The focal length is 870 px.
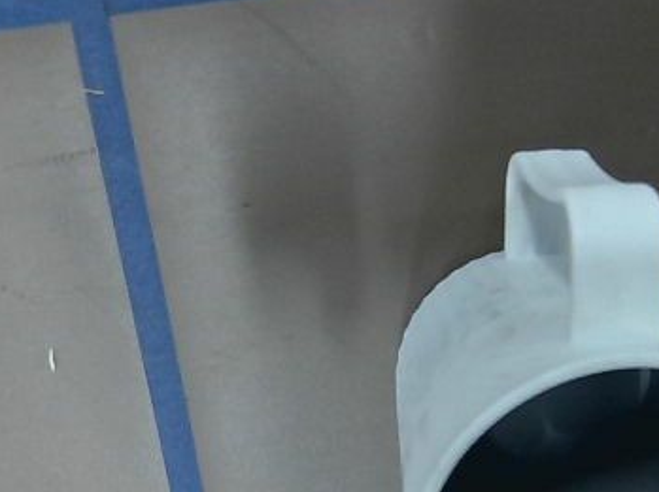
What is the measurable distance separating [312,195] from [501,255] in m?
0.051

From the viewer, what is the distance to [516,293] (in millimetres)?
196

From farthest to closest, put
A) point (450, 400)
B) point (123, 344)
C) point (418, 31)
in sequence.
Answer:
point (123, 344) > point (418, 31) > point (450, 400)

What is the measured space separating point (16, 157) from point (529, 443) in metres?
0.151

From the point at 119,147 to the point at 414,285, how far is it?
8.1 centimetres

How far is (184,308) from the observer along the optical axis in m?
0.228

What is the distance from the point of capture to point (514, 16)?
209mm

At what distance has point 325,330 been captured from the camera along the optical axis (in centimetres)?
23.0

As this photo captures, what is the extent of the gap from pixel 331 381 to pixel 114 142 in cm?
8.2

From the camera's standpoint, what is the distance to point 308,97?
0.214m

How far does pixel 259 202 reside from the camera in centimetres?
22.1

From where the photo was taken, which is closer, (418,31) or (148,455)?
(418,31)

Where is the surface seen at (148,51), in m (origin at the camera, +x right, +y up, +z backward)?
(-0.042, 0.045, -0.212)

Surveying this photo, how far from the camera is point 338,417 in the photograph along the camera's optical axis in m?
0.236

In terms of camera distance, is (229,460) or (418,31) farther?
(229,460)

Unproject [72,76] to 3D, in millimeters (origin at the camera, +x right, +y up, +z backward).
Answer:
(-60, 40, -213)

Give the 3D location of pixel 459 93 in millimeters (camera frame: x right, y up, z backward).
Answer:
(32, 37, -214)

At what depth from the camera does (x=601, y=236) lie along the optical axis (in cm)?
16.0

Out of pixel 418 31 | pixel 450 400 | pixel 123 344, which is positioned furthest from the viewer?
pixel 123 344

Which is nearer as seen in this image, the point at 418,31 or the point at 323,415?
the point at 418,31

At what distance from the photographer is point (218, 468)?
0.240m

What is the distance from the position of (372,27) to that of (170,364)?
10.1 cm

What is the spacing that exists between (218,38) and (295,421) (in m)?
0.101
